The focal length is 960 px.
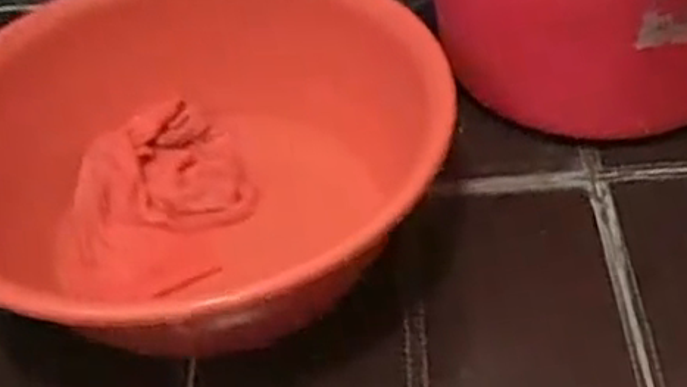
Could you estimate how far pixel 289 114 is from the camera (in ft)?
2.53

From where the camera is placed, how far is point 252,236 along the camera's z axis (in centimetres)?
73.0

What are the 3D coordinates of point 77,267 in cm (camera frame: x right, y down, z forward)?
(-17.9, 5.0, 67.4)

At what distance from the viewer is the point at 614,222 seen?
708mm

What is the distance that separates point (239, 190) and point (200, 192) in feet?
0.10

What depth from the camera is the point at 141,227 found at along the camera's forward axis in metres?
0.72

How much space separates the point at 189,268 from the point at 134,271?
0.122ft

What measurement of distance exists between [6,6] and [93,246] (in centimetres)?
40.7

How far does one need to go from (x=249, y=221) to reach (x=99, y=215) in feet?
0.35

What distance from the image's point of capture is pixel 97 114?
80.7cm

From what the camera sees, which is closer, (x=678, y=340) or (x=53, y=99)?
(x=678, y=340)

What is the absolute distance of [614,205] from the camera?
718 mm

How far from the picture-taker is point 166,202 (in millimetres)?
746

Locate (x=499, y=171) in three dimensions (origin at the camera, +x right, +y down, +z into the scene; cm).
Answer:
(12.5, -1.8, 75.3)

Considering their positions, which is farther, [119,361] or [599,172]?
[599,172]

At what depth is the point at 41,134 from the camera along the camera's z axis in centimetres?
79.3

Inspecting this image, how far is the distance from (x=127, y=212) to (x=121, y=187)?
0.073 feet

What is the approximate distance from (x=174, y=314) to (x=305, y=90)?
11.13 inches

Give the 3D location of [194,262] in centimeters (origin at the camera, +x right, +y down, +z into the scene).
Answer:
(-10.5, 4.9, 70.1)

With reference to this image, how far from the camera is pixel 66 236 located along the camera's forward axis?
2.296ft
